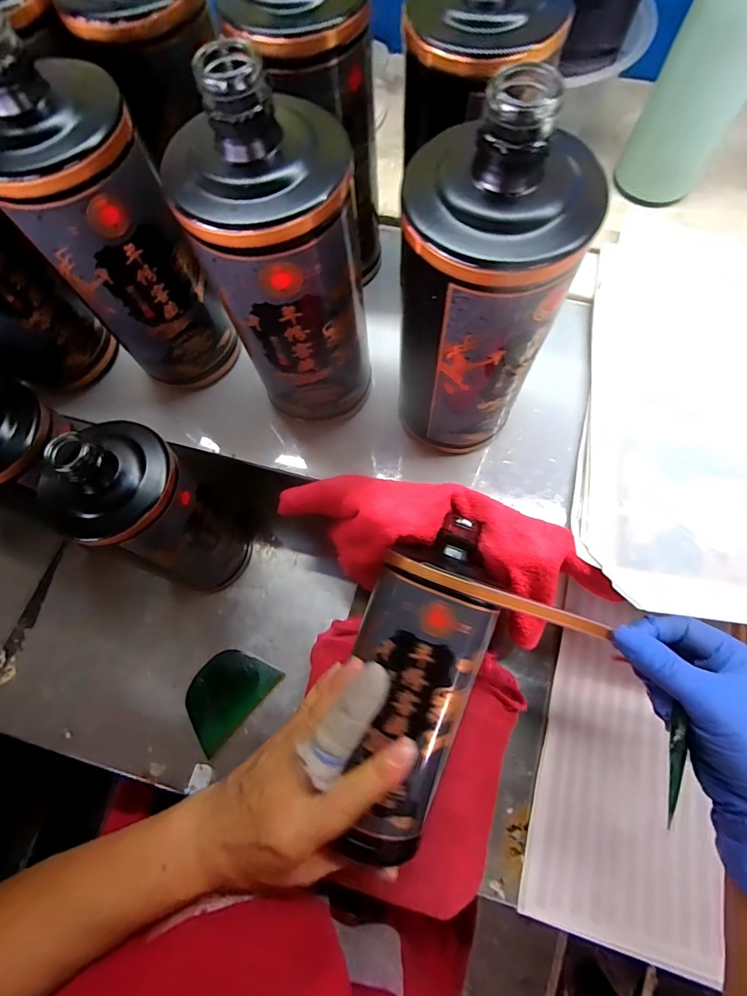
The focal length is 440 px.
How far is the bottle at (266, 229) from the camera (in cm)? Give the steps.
Edges: (193, 57), (368, 394)
Actual span: about 20.9 cm
Span in the image = sqrt((368 - 193)^2 + (394 - 57)^2) = 380 px
Depth = focal length * actual span / span in the image = 440 * 20.9 / 380 = 24.2 cm
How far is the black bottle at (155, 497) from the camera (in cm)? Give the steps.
Edges: (41, 462), (252, 550)
Actual span: about 17.1 cm
Span in the image = sqrt((252 - 41)^2 + (550 - 462)^2) = 229 px
Depth = focal length * actual span / span in the image = 440 * 17.1 / 229 = 32.9 cm
